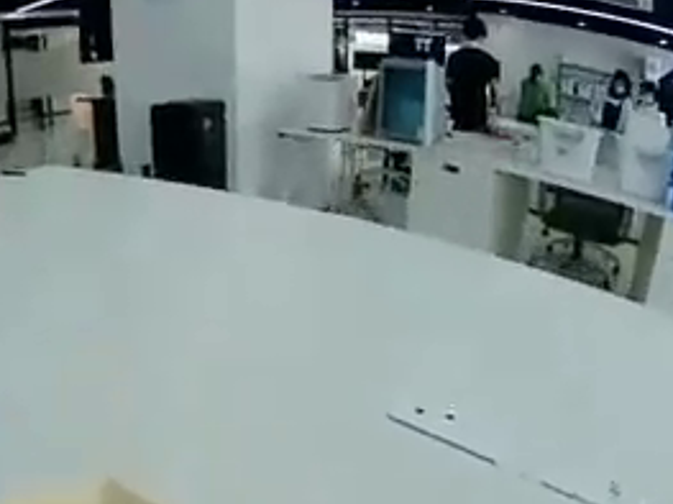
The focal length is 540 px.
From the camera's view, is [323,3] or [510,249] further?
[323,3]

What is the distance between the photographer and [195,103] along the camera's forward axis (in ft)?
9.211

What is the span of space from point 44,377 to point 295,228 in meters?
0.660

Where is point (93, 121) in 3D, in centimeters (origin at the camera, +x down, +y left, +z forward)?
(-100.3, 170.2, 357.6)

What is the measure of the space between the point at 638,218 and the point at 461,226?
1197mm

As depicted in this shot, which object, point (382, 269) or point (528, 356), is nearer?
point (528, 356)

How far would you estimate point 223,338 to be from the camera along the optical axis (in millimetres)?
658

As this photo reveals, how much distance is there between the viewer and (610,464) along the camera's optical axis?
49.0 centimetres

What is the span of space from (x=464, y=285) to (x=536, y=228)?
277.0cm

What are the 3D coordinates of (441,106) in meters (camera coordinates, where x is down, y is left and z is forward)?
(-0.694, -0.520, 2.491)

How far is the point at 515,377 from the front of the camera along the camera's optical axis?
0.638m

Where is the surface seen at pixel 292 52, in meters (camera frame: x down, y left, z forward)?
(-1.243, 0.214, 3.207)

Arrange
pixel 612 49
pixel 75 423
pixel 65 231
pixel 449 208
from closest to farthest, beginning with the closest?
pixel 75 423
pixel 65 231
pixel 449 208
pixel 612 49

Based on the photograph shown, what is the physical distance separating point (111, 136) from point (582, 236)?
10.316ft

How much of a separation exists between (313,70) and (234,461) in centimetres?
328.5

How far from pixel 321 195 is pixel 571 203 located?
1641 mm

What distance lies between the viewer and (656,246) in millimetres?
2048

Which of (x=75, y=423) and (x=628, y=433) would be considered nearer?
(x=75, y=423)

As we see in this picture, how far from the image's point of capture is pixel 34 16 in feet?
16.905

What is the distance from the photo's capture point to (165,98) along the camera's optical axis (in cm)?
309.5

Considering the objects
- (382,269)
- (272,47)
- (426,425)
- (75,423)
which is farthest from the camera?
(272,47)

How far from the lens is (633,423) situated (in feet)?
1.846

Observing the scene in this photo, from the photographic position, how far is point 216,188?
9.630ft
